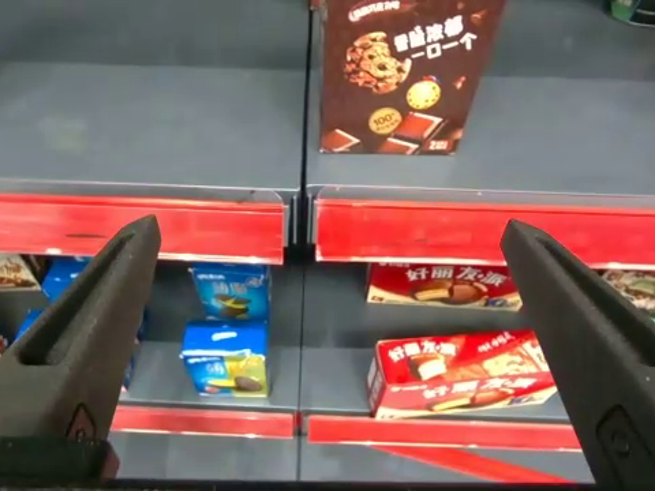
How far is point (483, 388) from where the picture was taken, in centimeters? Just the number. 55.2
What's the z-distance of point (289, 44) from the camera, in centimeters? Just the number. 39.9
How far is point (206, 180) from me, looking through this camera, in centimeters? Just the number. 28.4
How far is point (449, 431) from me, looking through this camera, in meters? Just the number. 0.604
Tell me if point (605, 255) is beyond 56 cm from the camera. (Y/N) N
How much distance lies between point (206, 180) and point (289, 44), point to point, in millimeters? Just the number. 185
